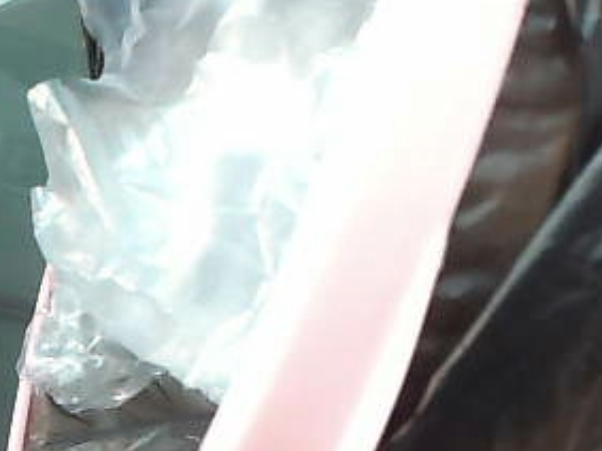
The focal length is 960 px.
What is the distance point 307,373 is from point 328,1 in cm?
9.8

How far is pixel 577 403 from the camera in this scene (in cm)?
10.5

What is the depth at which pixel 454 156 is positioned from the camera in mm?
94

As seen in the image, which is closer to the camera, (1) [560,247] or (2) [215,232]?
(1) [560,247]

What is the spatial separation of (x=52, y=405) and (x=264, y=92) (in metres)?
0.127

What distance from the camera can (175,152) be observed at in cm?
17.8

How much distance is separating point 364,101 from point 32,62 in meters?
2.941

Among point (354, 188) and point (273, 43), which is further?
point (273, 43)

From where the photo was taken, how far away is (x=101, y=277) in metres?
0.182

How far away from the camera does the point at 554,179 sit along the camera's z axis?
103 mm

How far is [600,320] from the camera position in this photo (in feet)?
0.336

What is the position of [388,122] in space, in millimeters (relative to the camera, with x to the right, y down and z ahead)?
(8, -10, 93)

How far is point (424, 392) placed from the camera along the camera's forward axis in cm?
10.6

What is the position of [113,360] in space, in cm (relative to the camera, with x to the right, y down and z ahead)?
(-4.8, 3.5, 25.5)

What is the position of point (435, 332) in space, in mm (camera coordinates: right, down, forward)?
(14, 11, 106)

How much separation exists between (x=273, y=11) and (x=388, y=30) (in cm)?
8.7

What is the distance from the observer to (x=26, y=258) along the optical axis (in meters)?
2.807

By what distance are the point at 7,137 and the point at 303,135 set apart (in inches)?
110.51

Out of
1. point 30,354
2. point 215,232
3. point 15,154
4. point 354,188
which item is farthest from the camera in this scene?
point 15,154

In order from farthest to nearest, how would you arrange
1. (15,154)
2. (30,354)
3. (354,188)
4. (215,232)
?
(15,154) > (30,354) > (215,232) > (354,188)

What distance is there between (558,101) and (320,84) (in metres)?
0.077

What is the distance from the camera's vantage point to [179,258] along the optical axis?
0.173 metres

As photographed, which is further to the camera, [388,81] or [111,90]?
[111,90]
